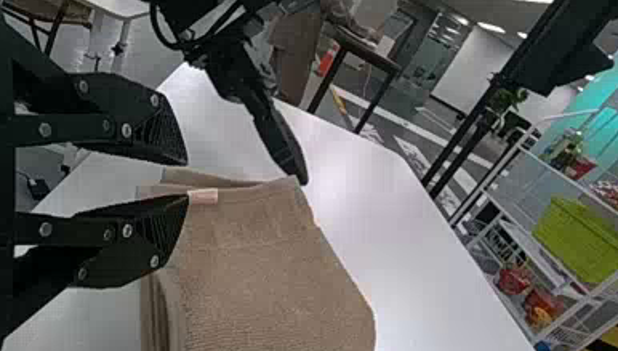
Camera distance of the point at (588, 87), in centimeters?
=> about 226.2 centimeters
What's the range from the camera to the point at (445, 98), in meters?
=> about 7.492 meters
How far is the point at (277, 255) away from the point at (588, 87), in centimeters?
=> about 276.7 centimeters
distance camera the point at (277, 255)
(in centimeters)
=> about 30.5 centimeters
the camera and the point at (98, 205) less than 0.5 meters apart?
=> yep
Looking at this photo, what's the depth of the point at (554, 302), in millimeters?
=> about 1471 millimeters
